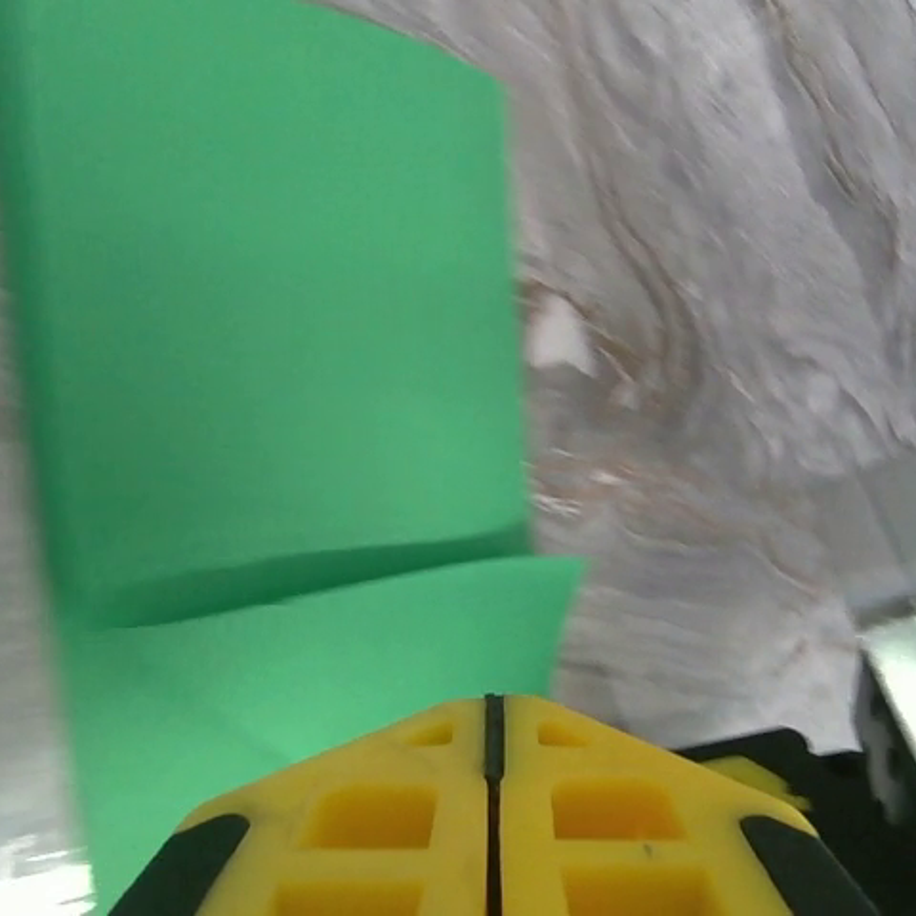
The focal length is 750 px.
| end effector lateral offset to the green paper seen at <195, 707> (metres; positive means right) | -0.049 |
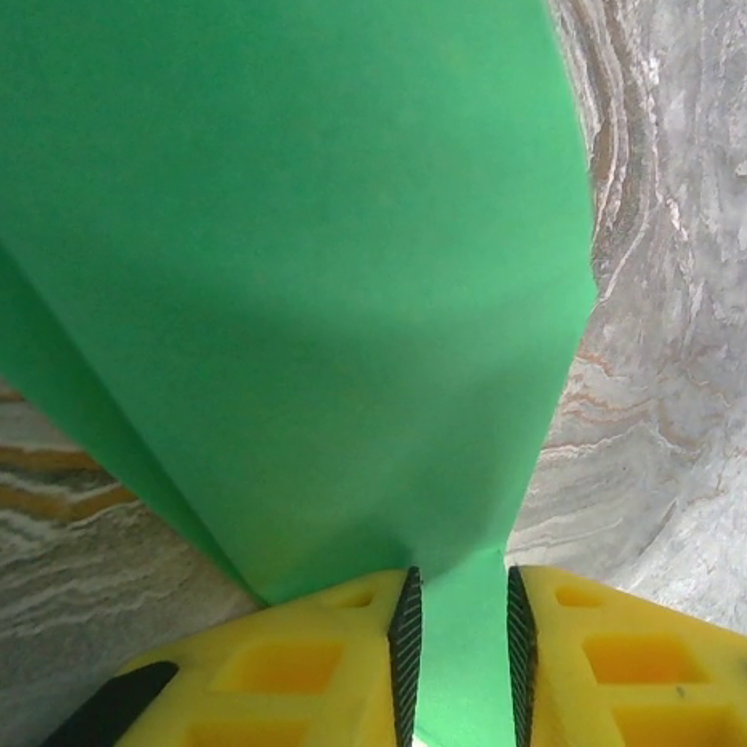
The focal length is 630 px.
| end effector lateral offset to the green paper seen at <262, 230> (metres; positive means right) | -0.018 |
